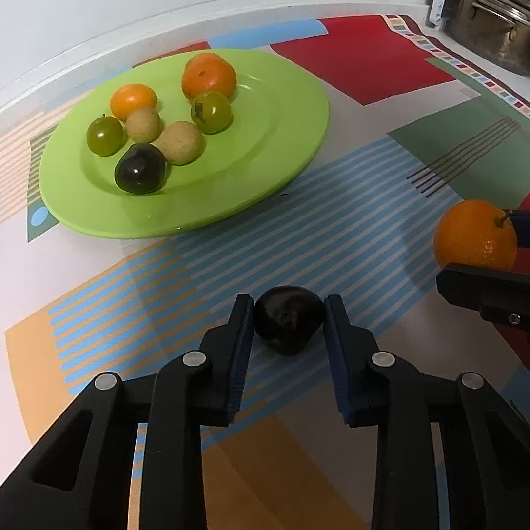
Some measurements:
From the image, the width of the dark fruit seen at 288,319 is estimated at 1.0 inches.
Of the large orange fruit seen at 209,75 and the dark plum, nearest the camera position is the dark plum.
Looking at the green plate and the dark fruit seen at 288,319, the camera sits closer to the dark fruit.
